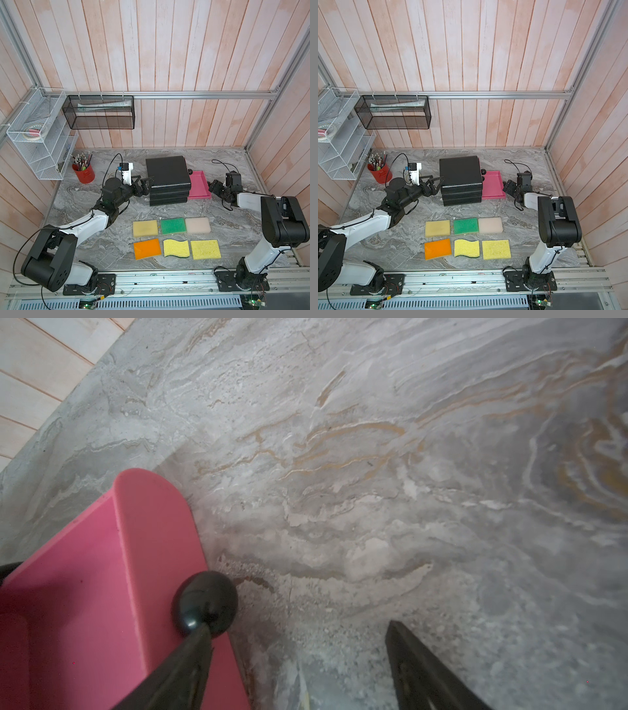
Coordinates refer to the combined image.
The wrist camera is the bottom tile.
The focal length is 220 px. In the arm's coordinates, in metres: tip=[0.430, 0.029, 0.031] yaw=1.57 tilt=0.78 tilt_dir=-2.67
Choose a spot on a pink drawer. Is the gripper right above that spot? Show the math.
Pink drawer: pixel (84, 590)
Going straight down, the gripper lands at: (317, 625)
Error right in the picture ≈ -0.192 m
Error up in the picture ≈ 0.007 m
Picture right, in the arm's axes = (cos(yaw), sin(yaw)) = (cos(1.57), sin(1.57)) = (0.001, 1.000)
Picture up, in the arm's axes = (-sin(yaw), cos(yaw)) = (-1.000, 0.001)
Move = error right × picture right + error up × picture up = -0.192 × (0.001, 1.000) + 0.007 × (-1.000, 0.001) = (-0.007, -0.192) m
Goal = tip + move = (0.430, 0.029) + (-0.007, -0.192) = (0.423, -0.163) m
Length of the move = √((-0.007)² + (-0.192)²) = 0.192 m
Lined up (within 0.02 m)? 0.192 ≥ 0.02, so no
